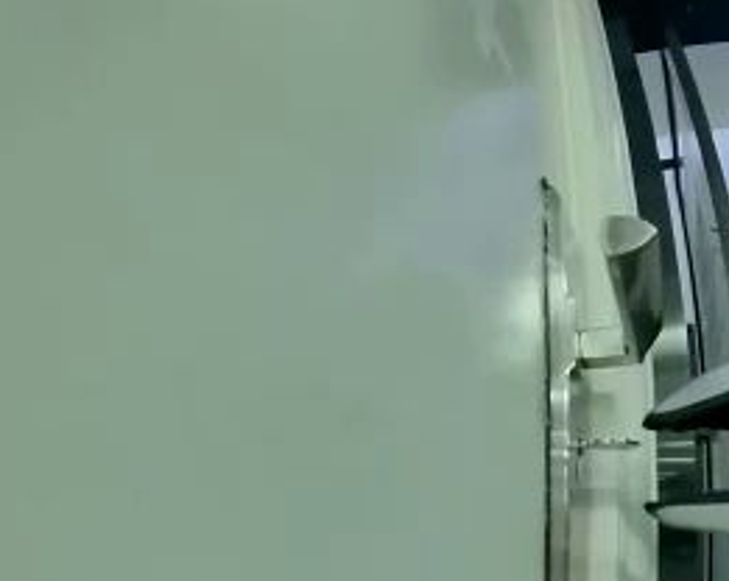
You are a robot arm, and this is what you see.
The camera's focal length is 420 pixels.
Say how far the surface at (506, 54) is from the surface at (303, 272). Answer in a sentence.
=> That's roughly 273 mm.
I want to know how far the surface at (244, 96) is from the camera. Tell me briefly.
=> About 107 mm.
Any idea how far the surface at (305, 196) is from the surface at (244, 96)? Tell me briefly.
=> Just about 28 mm.
what is distance of the surface at (356, 255) to the camera
Answer in a sentence.
=> It's 127 mm away.
Tell me how far into the scene the surface at (208, 537) sits, measured from the camera. Tell me briefly.
=> Roughly 72 mm from the viewpoint.
Now determine: the surface at (506, 54) or the surface at (473, 121), which is farther from the camera? Answer in a sentence.
=> The surface at (506, 54) lies farther out.
Estimate the real-world distance between the surface at (473, 121) and the surface at (356, 255). Tell me briefly.
=> Approximately 133 mm.
